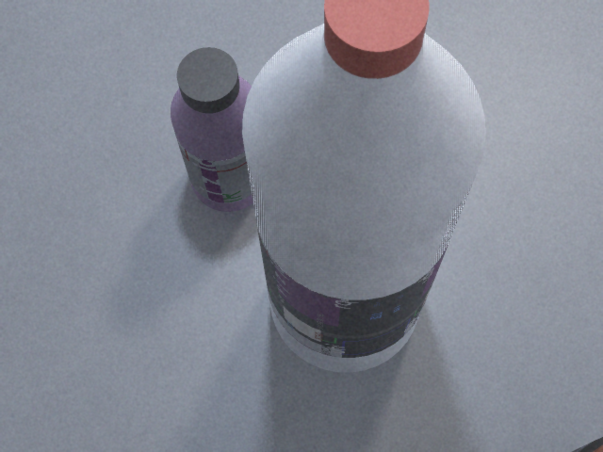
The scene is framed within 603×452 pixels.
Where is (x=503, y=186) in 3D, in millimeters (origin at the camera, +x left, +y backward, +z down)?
(-123, -593, -24)

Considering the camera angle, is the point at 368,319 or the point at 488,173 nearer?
the point at 368,319

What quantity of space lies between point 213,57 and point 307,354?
0.562 ft

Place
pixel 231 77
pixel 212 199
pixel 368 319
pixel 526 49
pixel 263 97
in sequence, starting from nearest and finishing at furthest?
pixel 263 97 < pixel 368 319 < pixel 231 77 < pixel 212 199 < pixel 526 49

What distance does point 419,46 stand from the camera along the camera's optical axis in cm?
28.5

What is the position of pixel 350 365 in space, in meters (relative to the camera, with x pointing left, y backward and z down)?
(-0.027, -0.538, 0.077)

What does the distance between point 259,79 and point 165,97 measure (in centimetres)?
27.6

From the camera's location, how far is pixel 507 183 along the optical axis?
59.4 centimetres

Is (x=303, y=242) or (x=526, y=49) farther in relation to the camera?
(x=526, y=49)

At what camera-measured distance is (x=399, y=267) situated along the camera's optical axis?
37.6 centimetres

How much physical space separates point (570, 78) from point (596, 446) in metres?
0.258

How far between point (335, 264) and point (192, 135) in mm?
163

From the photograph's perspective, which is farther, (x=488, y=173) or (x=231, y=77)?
(x=488, y=173)

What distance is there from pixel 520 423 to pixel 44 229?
0.301 metres

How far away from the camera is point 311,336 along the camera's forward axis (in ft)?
1.612

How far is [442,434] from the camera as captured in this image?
543mm

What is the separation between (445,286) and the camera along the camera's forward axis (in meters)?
0.572

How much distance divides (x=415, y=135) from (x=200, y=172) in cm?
24.6

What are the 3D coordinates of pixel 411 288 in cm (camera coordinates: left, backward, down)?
(-4.7, -41.7, 2.7)

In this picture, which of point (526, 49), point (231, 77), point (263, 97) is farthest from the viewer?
point (526, 49)

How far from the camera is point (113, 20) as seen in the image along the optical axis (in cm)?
63.6

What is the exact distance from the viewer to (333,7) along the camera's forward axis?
0.278 metres

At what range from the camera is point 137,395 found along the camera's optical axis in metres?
0.552
